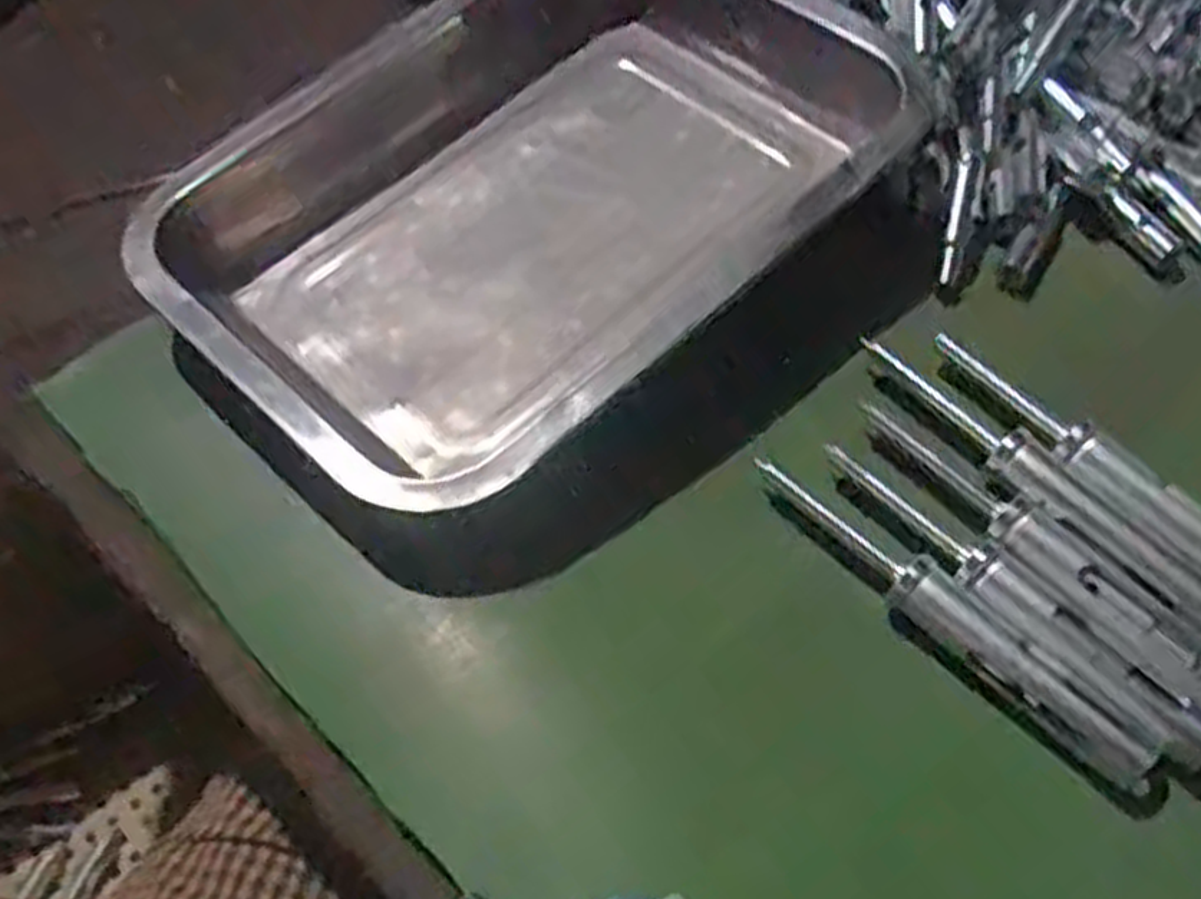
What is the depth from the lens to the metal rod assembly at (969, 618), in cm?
33.1
